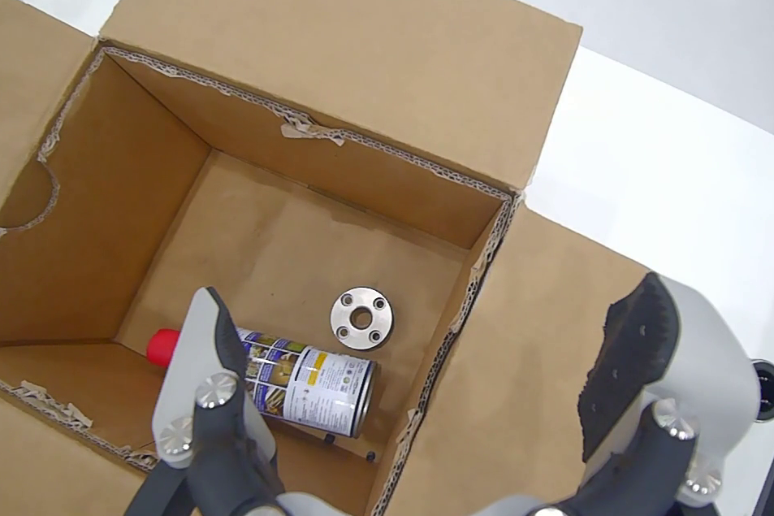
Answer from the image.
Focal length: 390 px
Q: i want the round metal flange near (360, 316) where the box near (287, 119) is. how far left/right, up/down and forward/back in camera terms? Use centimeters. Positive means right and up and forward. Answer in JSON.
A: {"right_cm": -2.7, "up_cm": 14.1, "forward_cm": -11.5}
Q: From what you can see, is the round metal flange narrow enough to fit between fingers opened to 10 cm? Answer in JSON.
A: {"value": true}
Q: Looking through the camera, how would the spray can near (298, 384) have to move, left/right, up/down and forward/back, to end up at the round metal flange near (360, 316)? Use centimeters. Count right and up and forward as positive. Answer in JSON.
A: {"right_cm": 3.8, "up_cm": 4.7, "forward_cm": 6.0}
